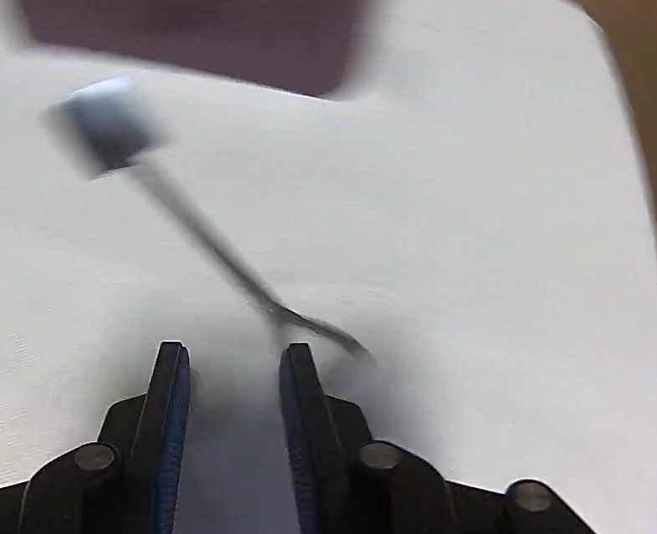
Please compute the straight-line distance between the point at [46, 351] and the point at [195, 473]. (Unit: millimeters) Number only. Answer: 59
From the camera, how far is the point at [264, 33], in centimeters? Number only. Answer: 18.4
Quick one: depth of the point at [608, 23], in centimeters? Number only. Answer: 30.8
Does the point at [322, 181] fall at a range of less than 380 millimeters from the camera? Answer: yes
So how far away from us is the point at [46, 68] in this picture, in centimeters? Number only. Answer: 20.1
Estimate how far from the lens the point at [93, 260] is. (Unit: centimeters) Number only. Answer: 15.6
